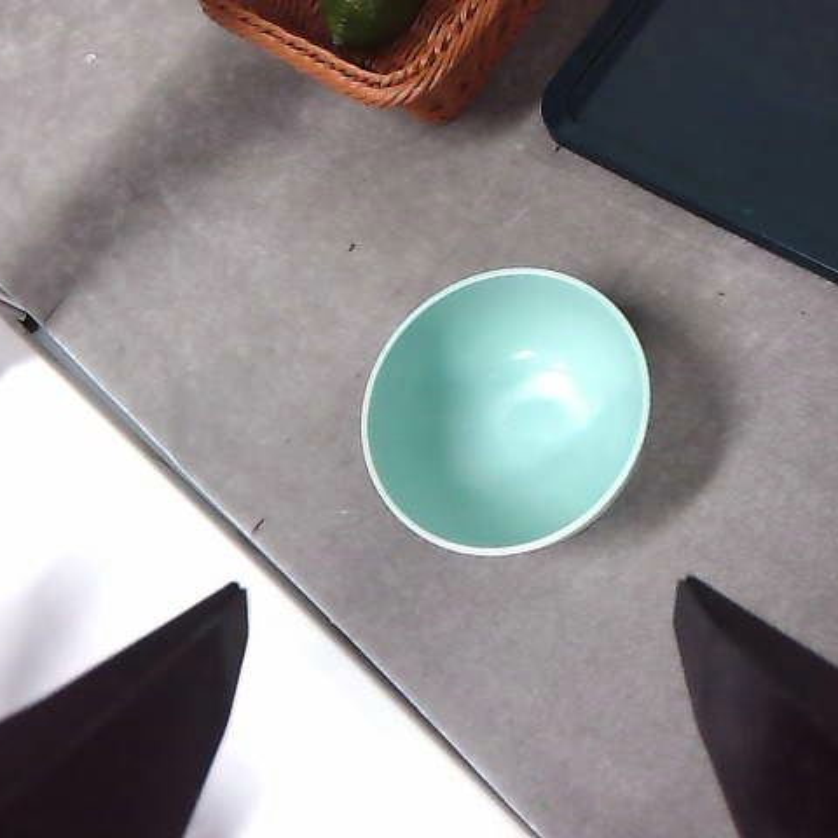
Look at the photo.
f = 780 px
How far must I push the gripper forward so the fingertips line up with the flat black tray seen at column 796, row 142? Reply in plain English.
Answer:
Something like 27.4 centimeters.
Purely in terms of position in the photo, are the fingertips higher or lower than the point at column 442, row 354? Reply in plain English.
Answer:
In the photo, the fingertips appear lower than the point at column 442, row 354.
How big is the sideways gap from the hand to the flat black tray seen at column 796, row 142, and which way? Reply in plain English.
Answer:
15.2 centimeters right, approximately.
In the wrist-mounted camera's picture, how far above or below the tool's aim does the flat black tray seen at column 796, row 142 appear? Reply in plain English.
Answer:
Moving 5.8 centimeters up aligns it.
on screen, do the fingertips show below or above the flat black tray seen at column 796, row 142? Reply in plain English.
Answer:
The fingertips appear below the flat black tray seen at column 796, row 142 in the picture.
